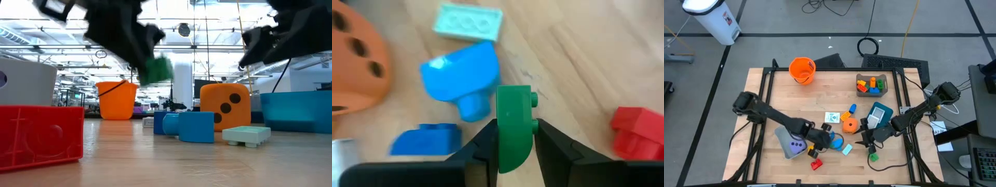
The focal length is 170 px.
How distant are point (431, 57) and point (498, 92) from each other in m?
0.113

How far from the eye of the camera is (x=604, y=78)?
0.150 metres

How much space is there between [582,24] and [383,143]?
0.740 feet

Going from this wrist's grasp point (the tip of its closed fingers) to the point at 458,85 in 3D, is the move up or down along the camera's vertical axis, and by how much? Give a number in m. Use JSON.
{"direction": "up", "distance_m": 0.026}

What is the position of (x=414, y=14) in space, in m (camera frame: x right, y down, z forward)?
(-0.095, -0.090, 0.186)

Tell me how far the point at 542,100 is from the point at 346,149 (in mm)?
188

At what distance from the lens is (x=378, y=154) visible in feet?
0.528

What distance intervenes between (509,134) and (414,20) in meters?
0.172

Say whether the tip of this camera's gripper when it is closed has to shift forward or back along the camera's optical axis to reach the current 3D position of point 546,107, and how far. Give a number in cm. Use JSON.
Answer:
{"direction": "forward", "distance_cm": 4.2}

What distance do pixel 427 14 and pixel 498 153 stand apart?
6.78 inches

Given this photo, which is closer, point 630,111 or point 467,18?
point 630,111

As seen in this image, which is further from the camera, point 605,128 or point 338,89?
point 605,128

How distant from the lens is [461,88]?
5.12 inches

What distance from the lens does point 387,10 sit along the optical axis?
191mm

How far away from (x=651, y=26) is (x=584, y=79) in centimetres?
8.0

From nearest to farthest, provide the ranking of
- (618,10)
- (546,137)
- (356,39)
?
(546,137), (356,39), (618,10)

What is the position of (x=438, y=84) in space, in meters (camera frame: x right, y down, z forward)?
(-0.048, -0.009, 0.133)

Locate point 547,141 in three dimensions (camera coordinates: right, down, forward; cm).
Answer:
(2.3, 2.1, 7.8)

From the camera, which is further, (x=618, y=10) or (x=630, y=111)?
(x=618, y=10)

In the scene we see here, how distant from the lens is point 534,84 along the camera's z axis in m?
0.157

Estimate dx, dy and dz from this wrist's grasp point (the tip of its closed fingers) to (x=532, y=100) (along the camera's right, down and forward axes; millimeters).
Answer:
(9, -16, -15)

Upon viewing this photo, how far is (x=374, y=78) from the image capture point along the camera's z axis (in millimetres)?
147

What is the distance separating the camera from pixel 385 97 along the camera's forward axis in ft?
0.562

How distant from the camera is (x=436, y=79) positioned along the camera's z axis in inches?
5.28

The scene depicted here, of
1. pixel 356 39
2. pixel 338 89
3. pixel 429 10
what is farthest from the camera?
pixel 429 10

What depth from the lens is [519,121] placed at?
9.1 cm

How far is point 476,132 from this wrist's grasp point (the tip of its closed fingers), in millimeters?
57
